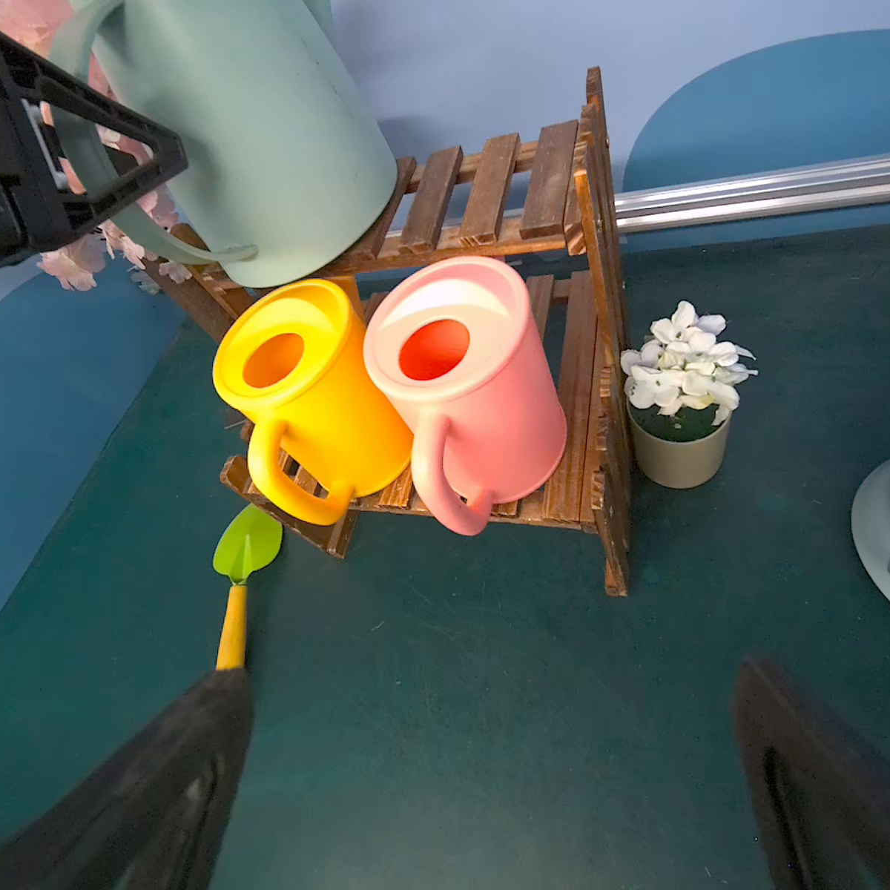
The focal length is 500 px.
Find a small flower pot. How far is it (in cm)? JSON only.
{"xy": [682, 465], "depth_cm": 42.6}
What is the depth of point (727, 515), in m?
0.432
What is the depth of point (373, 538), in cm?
53.5
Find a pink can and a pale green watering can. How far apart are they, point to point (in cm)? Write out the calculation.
Pink can: at (484, 415), depth ≈ 25.9 cm
Pale green watering can: at (232, 72), depth ≈ 25.2 cm
Offset across the image ≈ 20.6 cm
Depth offset = 25.9 − 25.2 = 0.7 cm
Straight-line distance = √(offset across the image² + depth offset²) = √(20.6² + 0.7²) = 20.6 cm
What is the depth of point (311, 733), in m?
0.445
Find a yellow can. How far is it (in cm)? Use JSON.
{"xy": [345, 415], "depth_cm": 31.3}
